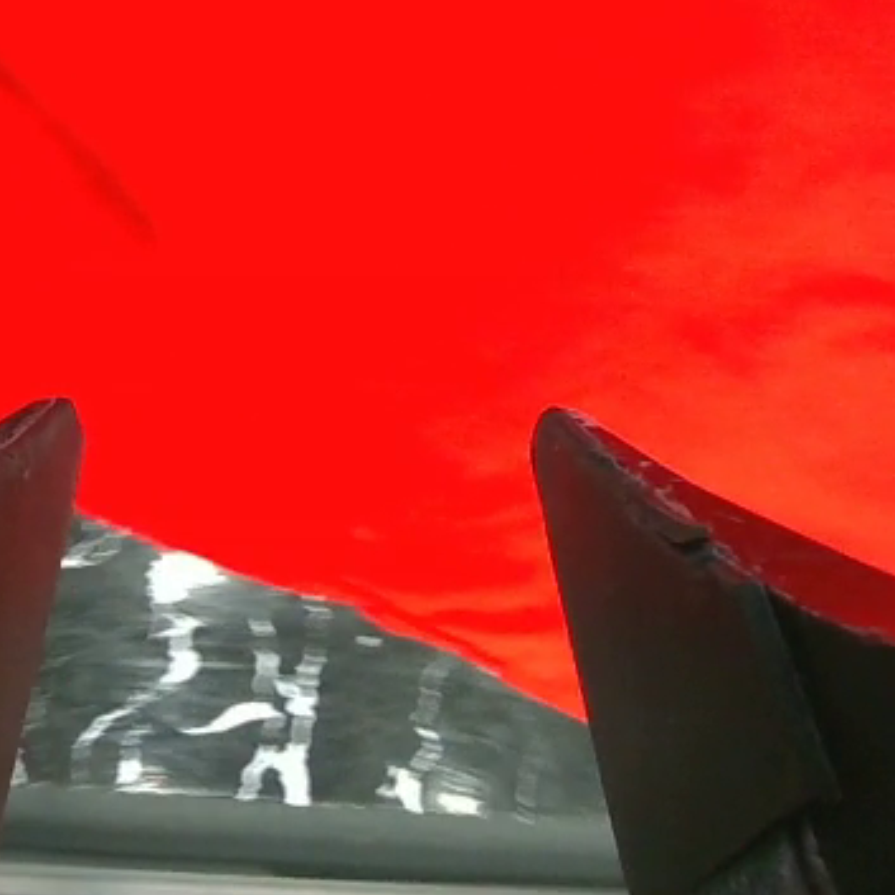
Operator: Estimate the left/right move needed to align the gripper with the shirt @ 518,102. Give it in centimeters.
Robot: right 5
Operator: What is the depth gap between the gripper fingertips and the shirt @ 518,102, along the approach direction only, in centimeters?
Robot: 11
